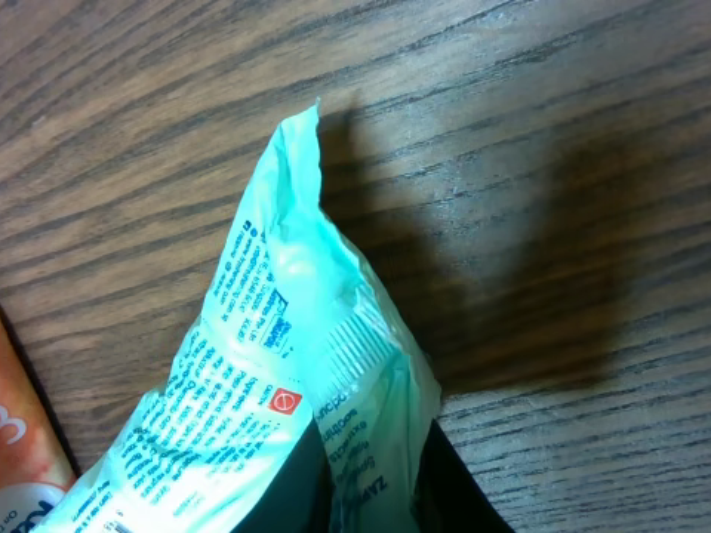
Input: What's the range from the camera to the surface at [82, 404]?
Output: 142 mm
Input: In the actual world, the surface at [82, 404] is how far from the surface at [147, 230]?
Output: 61 mm
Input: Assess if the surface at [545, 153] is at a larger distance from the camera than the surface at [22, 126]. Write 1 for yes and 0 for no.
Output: 0
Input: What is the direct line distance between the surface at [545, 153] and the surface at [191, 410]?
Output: 91 mm
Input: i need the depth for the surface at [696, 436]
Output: 92 mm
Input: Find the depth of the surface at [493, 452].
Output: 106 mm
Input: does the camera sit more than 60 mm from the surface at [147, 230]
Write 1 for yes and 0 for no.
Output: 1
